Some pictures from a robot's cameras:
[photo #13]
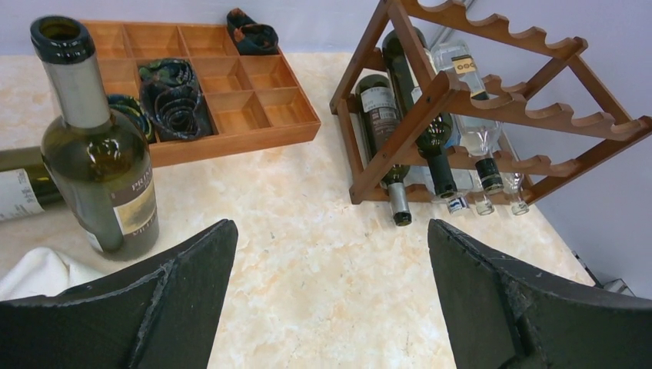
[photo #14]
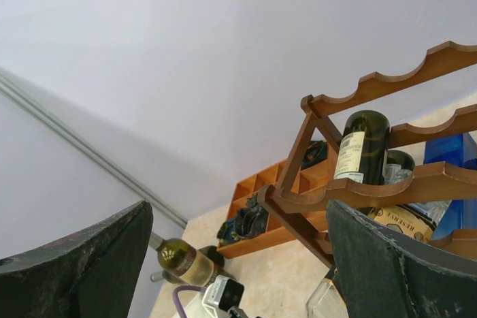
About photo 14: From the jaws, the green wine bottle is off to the right as seen in the photo.
